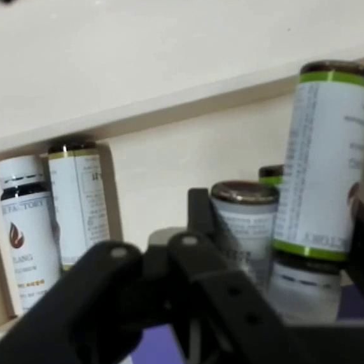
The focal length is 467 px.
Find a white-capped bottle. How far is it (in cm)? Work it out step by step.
Location: (29, 247)
Endpoints: (8, 238), (53, 229)
Span in the image = √((53 - 8)² + (238 - 229)²) = 46 px
Actual span ≈ 2.1 cm
Depth = focal length · actual span / span in the image = 467 · 2.1 / 46 = 21.3 cm
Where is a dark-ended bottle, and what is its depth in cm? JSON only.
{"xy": [78, 209], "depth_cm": 21.6}
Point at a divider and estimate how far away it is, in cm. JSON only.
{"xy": [219, 93], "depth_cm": 21.5}
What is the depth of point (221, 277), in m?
0.10
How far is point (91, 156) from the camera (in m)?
0.22
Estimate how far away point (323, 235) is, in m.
0.14
